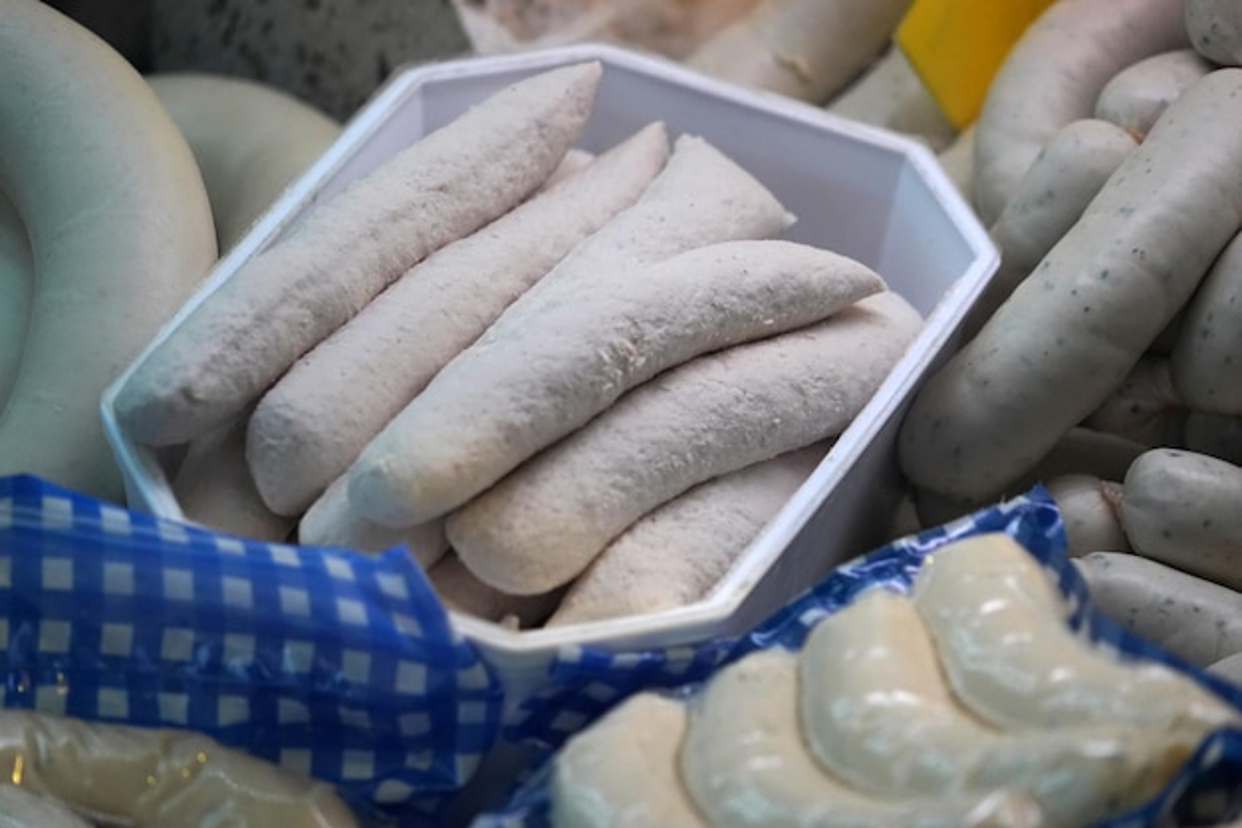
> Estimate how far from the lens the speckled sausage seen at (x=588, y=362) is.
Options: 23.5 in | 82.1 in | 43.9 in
23.5 in
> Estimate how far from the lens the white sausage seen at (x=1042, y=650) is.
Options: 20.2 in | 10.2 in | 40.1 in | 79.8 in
20.2 in
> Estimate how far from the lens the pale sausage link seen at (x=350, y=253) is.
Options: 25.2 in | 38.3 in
25.2 in
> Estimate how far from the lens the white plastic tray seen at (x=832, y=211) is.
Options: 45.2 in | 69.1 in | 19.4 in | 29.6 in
29.6 in
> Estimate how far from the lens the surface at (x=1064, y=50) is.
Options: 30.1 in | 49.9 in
30.1 in
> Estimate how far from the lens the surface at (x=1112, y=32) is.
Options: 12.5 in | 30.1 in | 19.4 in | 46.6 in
30.1 in
